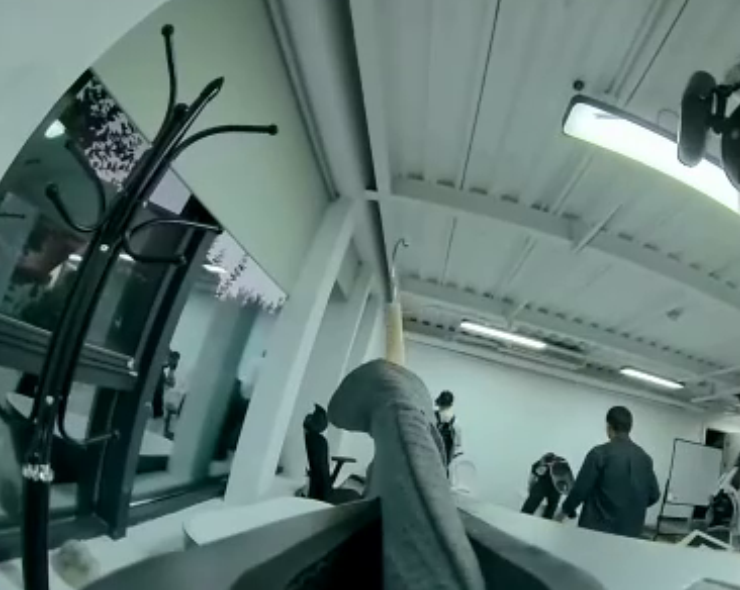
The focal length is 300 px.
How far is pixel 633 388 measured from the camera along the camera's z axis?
3207mm

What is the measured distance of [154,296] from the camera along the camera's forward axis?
1.040 m

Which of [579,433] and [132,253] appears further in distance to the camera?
[579,433]

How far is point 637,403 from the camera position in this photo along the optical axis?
124.15 inches

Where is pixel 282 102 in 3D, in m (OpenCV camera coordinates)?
(-0.422, -0.917, 1.366)

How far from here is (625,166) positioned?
4.590ft

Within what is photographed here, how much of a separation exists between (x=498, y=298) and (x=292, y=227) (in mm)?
2536

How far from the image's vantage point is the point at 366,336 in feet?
11.585

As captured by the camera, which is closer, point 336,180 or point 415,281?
point 336,180

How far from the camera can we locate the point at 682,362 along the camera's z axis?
2.721 meters

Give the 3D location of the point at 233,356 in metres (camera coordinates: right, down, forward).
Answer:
(-0.843, 0.355, 1.791)

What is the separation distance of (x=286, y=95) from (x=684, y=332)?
419.2 cm

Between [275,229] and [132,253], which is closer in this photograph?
[132,253]

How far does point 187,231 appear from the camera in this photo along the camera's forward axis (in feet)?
3.766

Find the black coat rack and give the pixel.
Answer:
[79,298]

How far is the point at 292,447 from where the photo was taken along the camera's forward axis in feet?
8.402

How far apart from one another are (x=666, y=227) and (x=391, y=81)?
78.79 inches

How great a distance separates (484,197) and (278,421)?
202.1 centimetres
